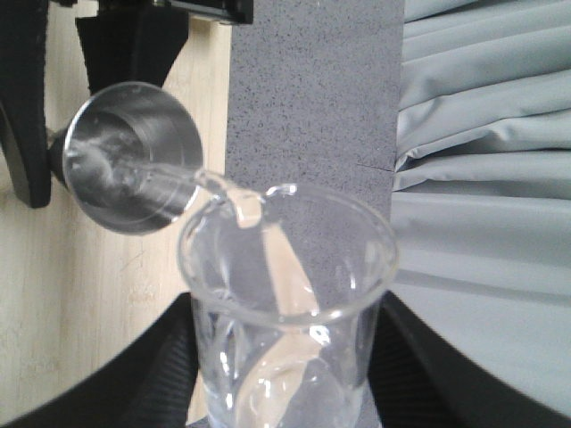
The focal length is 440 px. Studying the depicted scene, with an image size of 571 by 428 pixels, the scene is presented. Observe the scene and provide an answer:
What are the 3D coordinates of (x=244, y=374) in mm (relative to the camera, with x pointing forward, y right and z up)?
(122, -12, -47)

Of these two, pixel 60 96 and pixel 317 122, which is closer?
pixel 60 96

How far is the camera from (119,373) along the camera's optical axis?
7.7 cm

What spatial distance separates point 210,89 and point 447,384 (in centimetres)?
28.4

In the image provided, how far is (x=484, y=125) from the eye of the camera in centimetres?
50.5

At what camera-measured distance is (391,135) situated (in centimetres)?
58.6

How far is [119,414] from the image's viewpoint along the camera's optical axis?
0.07 meters

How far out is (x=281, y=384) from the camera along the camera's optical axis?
0.13 m

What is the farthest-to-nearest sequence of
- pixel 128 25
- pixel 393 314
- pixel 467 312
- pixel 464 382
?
1. pixel 467 312
2. pixel 128 25
3. pixel 393 314
4. pixel 464 382

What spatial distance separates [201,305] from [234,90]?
28.5 cm

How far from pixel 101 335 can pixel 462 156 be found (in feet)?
1.45

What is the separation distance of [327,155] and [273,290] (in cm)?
35.6

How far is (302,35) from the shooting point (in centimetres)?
42.8

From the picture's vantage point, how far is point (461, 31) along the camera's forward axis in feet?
1.78

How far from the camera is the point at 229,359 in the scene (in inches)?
4.60

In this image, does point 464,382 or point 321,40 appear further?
point 321,40

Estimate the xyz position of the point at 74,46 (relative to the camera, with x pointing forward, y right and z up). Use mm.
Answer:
(245, -119, 88)
